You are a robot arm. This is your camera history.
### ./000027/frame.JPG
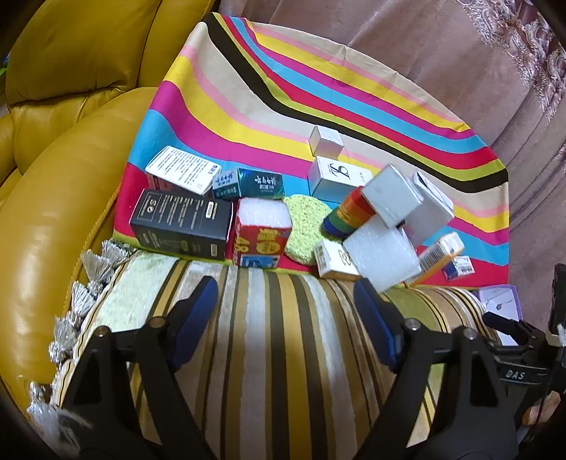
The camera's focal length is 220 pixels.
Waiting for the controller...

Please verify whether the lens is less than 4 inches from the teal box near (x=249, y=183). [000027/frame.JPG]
no
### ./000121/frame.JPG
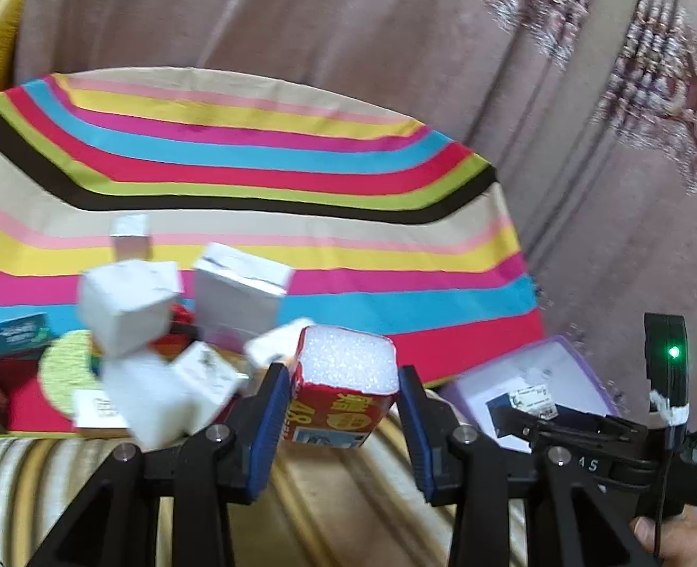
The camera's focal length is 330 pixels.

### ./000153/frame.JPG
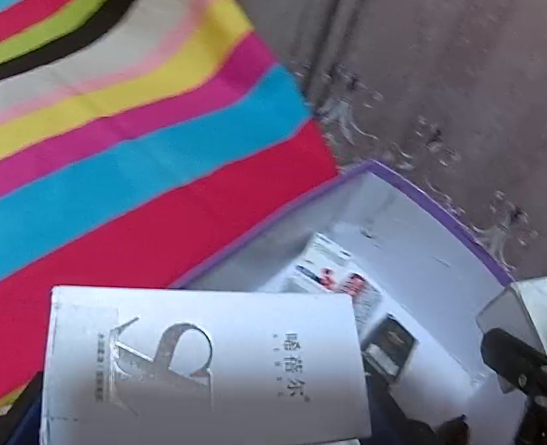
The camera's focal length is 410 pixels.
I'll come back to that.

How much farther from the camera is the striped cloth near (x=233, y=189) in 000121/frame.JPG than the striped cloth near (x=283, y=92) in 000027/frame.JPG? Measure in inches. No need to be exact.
3
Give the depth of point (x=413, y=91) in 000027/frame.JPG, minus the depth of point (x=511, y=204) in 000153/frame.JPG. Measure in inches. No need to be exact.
-13
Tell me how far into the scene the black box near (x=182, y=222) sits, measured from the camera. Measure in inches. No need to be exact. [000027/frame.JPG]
6
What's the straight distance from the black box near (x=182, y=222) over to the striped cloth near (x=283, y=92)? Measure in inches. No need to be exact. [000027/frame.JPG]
15
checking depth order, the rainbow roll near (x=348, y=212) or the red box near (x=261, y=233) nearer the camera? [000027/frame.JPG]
red box
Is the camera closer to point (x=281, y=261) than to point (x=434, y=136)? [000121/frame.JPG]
yes
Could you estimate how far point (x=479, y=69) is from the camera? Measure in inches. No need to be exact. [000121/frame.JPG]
23
